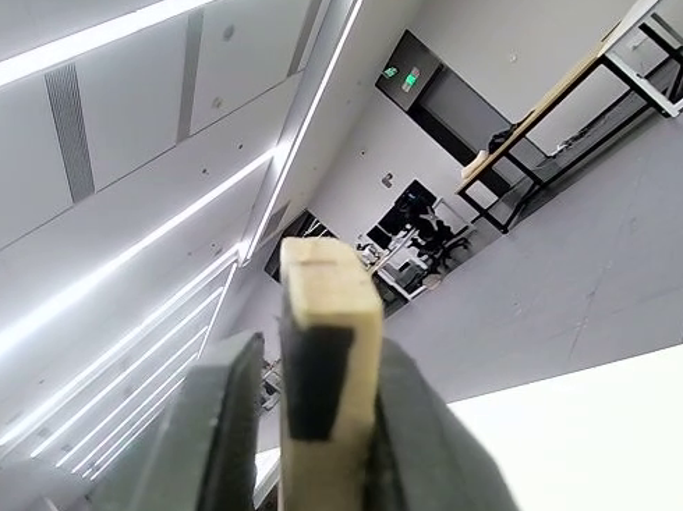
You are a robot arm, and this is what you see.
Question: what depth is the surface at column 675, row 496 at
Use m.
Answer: It's 0.329 metres away.

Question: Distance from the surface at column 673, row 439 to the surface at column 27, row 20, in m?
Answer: Best guess: 2.292 metres.

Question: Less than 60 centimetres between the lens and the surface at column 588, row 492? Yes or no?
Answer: yes

